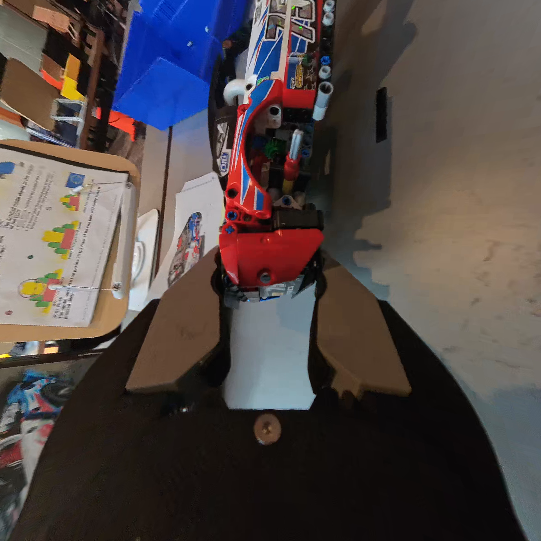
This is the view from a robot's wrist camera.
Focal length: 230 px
Query: Please tell me the depth of the loose printed page near (x=193, y=234) as seen from the camera. A rough figure will do.
Result: 0.37 metres
Query: Distance of point (x=441, y=305) from the lens? A rough figure will do.
Result: 0.15 metres
Query: What is the distance between the camera and the brick diagram sheet near (x=58, y=240)? A rough figure will do.
Result: 0.37 metres
Query: What's the length of the vector from point (x=306, y=131) to the loose printed page near (x=193, y=234)? A rough figure will do.
Result: 0.28 metres
